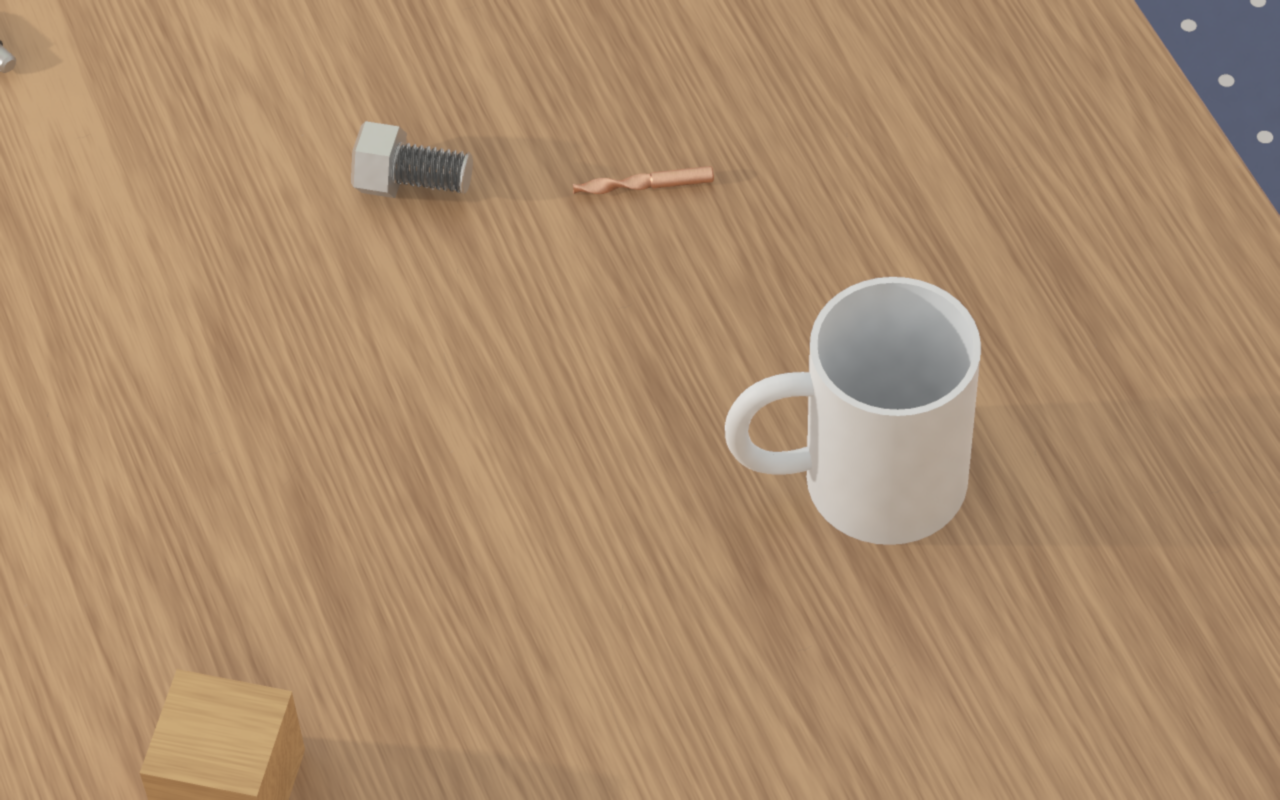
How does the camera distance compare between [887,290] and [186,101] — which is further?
[186,101]

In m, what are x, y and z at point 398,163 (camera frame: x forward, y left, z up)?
(1.556, 0.112, 0.110)

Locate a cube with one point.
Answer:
[223,742]

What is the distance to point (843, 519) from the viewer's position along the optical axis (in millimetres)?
1451

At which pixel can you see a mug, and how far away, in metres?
[870,447], 1.396 metres

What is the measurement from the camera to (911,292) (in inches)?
55.73

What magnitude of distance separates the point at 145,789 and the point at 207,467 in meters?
0.183

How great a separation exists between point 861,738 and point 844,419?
0.440ft

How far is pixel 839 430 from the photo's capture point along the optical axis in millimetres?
1398

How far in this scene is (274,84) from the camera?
1.612 m

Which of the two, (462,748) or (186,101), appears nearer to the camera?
(462,748)

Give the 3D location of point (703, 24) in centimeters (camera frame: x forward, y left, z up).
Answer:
(162.6, -3.1, 18.2)

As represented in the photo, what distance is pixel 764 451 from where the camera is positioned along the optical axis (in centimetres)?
144.5

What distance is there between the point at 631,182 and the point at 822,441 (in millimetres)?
205

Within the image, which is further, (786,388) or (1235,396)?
(1235,396)

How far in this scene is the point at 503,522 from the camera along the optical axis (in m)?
1.467

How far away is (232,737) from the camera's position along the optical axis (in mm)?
1354

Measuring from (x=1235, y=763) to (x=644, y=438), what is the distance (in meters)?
0.296

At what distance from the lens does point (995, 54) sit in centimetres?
161.0
